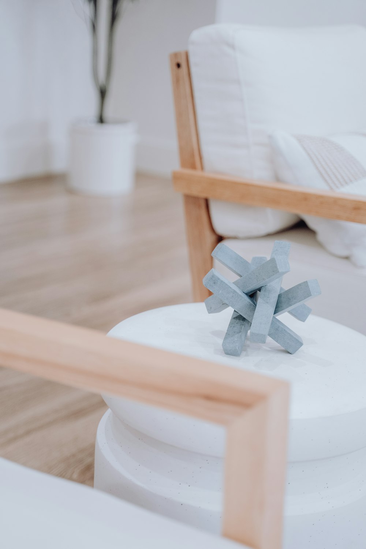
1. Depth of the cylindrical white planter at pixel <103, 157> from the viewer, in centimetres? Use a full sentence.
From where the picture was taken, the cylindrical white planter at pixel <103, 157> is about 326.6 centimetres away.
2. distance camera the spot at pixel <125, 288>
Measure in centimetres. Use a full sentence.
The estimated depth of the spot at pixel <125, 288> from the camera is 231.4 centimetres.
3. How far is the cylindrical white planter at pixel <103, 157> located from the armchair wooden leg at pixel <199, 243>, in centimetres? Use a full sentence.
The distance separating the cylindrical white planter at pixel <103, 157> and the armchair wooden leg at pixel <199, 243> is roughly 146.3 centimetres.
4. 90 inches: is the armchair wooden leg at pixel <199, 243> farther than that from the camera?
No.
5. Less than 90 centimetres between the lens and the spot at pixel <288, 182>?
No.
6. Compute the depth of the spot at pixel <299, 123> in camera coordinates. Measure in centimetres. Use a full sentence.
The spot at pixel <299, 123> has a depth from the camera of 179.5 centimetres.
